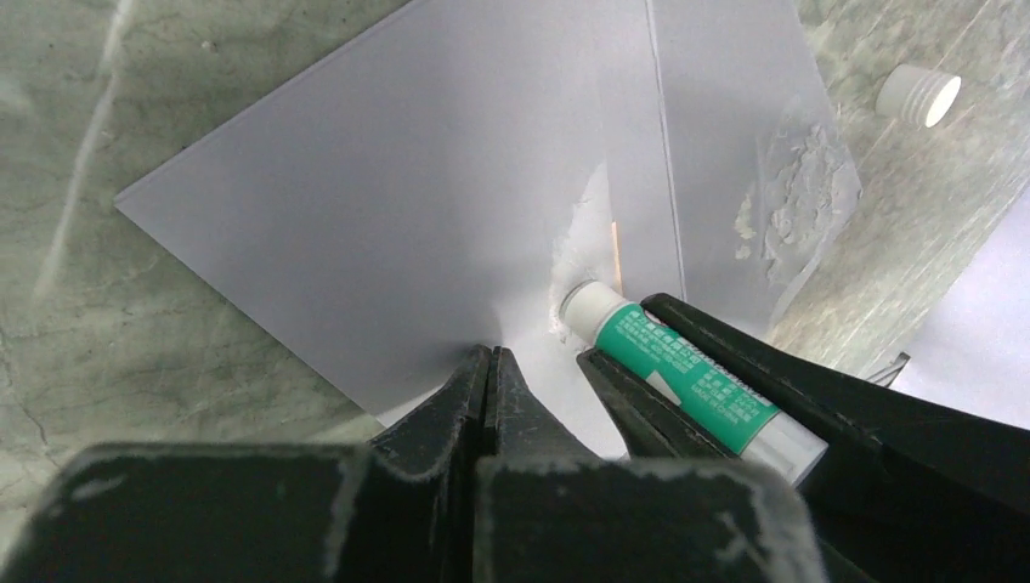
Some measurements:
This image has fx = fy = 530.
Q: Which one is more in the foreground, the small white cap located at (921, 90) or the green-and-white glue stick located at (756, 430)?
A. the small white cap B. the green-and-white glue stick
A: B
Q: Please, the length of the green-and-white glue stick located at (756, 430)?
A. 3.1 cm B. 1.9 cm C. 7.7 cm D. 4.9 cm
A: C
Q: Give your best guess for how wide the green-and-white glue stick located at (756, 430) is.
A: 1.4 cm.
